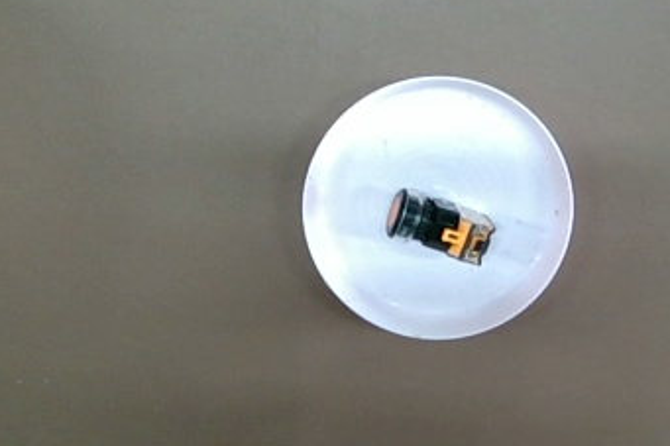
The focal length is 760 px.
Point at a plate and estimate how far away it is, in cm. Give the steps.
Location: (454, 140)
Edge pixels: (303, 208), (572, 208)
Size in the image = 572 − 303 = 269 px
Physical size ≈ 18.6 cm
Distance from the camera = focal length × physical size / size in the image = 760 × 18.6 / 269 = 52.6 cm
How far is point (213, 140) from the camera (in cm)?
52.3
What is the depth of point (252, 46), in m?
0.505
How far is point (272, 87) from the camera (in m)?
0.513
